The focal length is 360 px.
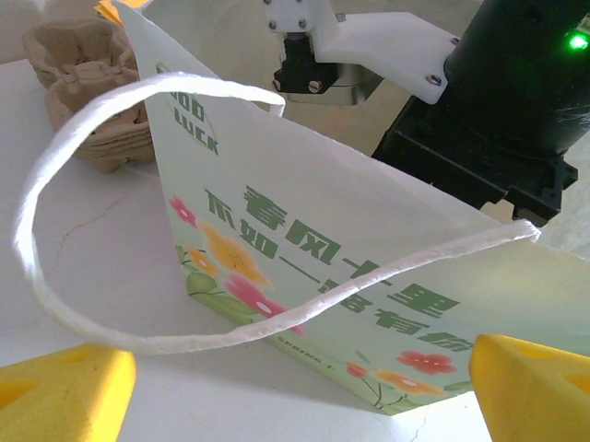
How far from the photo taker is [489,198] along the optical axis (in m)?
0.120

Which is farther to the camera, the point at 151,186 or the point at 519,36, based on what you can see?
the point at 151,186

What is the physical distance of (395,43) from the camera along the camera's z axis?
0.141m

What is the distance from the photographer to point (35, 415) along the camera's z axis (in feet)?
0.202

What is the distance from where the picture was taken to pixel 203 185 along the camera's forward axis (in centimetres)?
16.8

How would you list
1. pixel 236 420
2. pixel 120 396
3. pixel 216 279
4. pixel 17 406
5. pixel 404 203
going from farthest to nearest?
pixel 236 420, pixel 216 279, pixel 404 203, pixel 120 396, pixel 17 406

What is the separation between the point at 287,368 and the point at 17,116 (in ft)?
1.382

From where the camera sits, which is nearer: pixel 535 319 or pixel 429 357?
pixel 535 319

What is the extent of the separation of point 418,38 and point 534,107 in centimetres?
5.4

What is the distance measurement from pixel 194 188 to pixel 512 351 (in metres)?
0.143

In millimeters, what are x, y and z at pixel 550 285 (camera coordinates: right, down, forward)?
(79, 20, 111)

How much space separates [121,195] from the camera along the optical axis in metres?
0.382

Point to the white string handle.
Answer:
(27,219)

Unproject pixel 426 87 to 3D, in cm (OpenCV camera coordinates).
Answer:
(4.7, -4.8, 13.0)

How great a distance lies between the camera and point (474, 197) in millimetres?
123

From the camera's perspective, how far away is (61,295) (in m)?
0.314

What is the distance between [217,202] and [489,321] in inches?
4.89

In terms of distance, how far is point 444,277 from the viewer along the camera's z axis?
12.7 centimetres
